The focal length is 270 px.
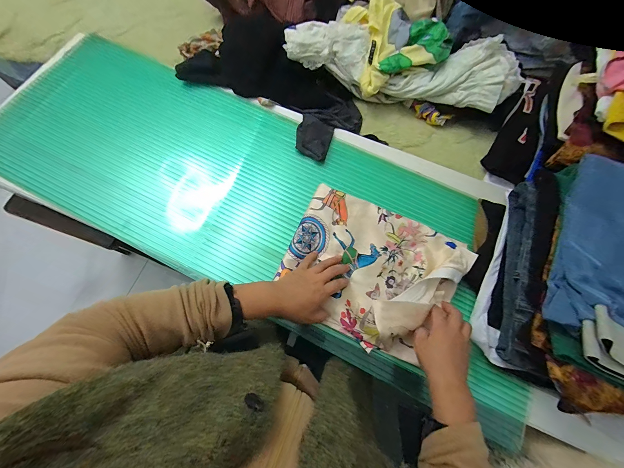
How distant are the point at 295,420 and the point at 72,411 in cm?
17.6

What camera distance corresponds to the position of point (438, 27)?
576 millimetres

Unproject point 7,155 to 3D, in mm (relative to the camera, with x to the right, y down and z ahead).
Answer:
(-662, -171, 579)

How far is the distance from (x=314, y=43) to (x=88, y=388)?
0.710 metres

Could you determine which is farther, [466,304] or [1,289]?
[1,289]

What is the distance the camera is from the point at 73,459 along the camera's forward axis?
0.525 feet

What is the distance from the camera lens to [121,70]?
644mm

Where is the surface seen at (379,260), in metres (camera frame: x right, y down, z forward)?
(0.125, 0.050, 0.496)

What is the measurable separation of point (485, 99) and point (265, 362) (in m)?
0.671

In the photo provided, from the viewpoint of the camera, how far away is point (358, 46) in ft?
2.045

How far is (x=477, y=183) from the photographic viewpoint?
1.781 ft

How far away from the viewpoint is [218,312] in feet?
1.146

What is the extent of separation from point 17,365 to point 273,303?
0.841 ft

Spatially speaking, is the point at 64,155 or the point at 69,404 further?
the point at 64,155

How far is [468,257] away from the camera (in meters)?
0.483

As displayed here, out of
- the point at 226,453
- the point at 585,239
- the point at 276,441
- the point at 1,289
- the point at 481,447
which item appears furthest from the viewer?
the point at 1,289

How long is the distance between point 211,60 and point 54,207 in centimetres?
50.9

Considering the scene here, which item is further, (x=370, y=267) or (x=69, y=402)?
(x=370, y=267)

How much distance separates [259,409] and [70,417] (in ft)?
0.415

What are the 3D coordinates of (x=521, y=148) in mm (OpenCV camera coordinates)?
(453, -184, 575)

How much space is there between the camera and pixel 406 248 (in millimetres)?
513

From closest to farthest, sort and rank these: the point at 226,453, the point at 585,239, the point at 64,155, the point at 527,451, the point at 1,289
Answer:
1. the point at 226,453
2. the point at 585,239
3. the point at 527,451
4. the point at 64,155
5. the point at 1,289

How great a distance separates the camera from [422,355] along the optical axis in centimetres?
40.2
